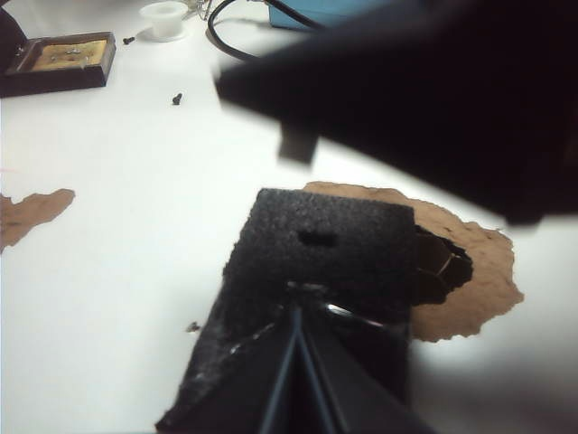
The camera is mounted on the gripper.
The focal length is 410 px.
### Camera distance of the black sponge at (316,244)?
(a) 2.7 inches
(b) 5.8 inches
b

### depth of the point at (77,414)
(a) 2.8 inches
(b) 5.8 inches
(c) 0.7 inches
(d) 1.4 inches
b

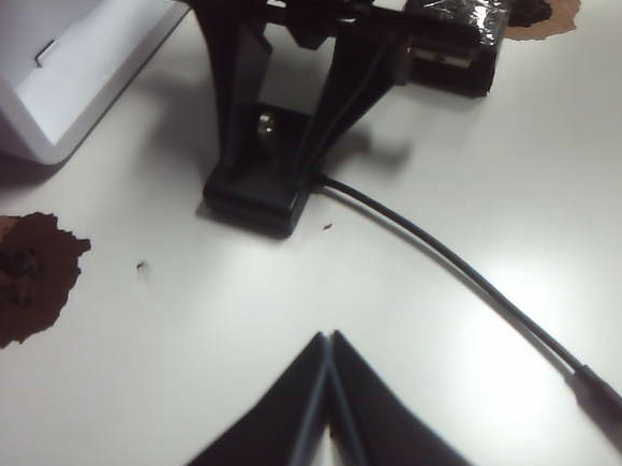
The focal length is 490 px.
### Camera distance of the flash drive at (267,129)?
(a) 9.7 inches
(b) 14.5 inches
a

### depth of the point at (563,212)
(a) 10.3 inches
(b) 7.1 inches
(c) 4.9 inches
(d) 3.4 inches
a

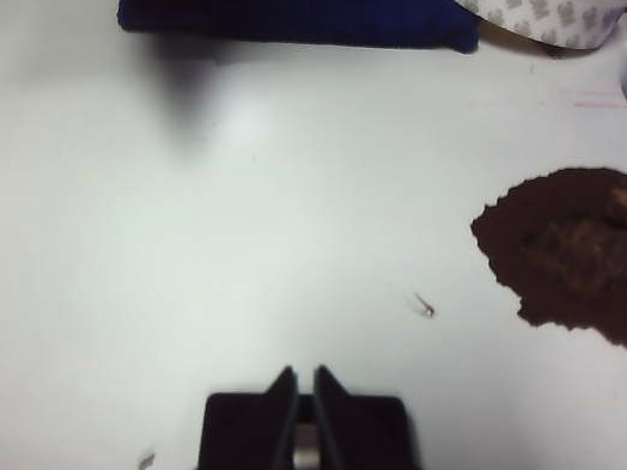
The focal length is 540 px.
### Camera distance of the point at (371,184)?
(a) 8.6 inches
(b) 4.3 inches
a

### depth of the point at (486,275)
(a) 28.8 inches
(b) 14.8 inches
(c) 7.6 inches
c

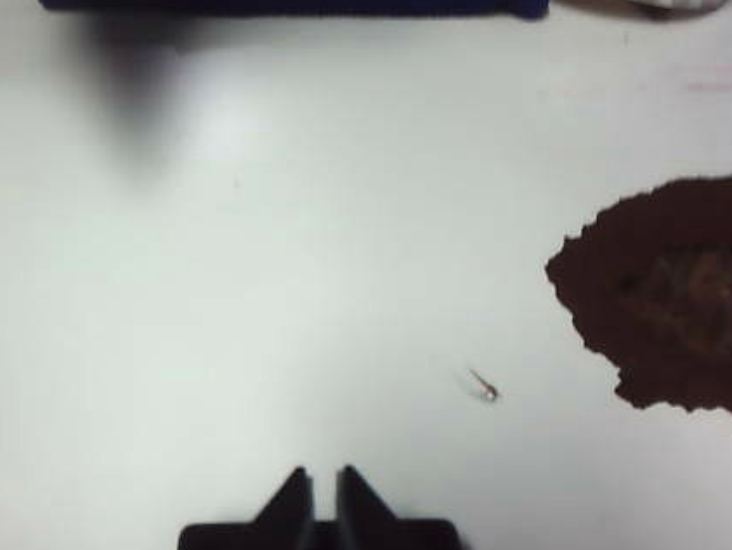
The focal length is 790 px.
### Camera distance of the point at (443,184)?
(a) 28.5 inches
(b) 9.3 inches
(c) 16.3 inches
b

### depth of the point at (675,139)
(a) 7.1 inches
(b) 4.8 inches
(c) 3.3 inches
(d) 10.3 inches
d

